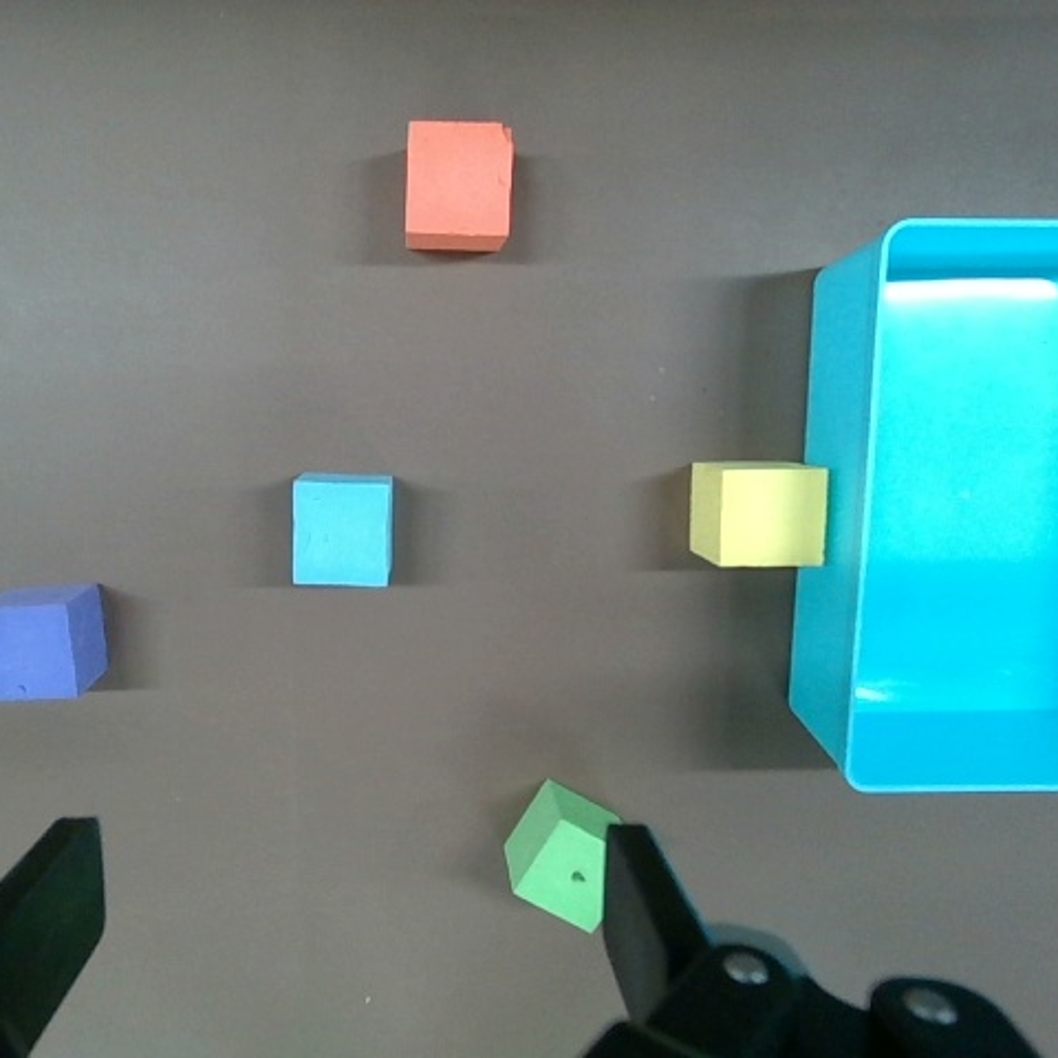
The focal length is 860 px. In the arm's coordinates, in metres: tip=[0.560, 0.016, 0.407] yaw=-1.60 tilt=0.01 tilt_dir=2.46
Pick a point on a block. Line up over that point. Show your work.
Block: pixel (459, 159)
Where the gripper would land: (400, 543)
Error right in the image ≈ 0.036 m
Error up in the image ≈ 0.227 m
Image right, in the arm's axes = (cos(yaw), sin(yaw)) = (cos(-1.60), sin(-1.60)) = (-0.029, -1.000)
Image up, in the arm's axes = (-sin(yaw), cos(yaw)) = (1.000, -0.029)
Move = error right · image right + error up · image up = 0.036 · (-0.029, -1.000) + 0.227 · (1.000, -0.029) = (0.226, -0.043) m
Goal = tip + move = (0.560, 0.016) + (0.226, -0.043) = (0.786, -0.027) m
Length of the move = √(0.226² + (-0.043)²) = 0.230 m
Lined up before the move (within 0.02 m)? 0.230 ≥ 0.02, so no
